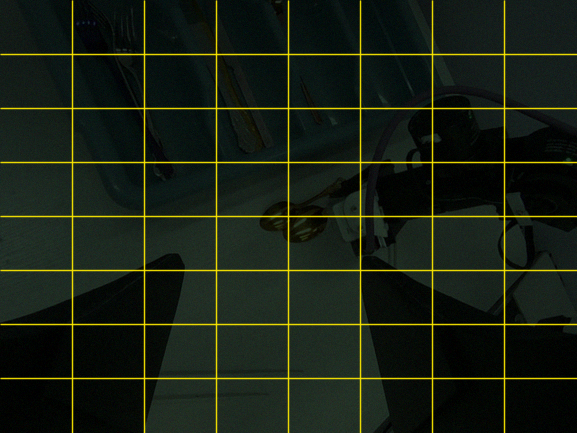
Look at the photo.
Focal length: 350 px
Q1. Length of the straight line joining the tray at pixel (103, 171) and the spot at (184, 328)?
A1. approximately 0.190 meters

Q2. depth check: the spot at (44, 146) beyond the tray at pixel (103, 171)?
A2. yes

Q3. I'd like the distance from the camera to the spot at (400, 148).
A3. approximately 0.612 meters

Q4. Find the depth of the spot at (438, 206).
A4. approximately 0.366 meters

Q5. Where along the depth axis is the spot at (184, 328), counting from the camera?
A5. approximately 0.386 meters

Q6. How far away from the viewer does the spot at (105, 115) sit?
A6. approximately 0.372 meters

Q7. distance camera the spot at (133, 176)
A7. approximately 0.377 meters

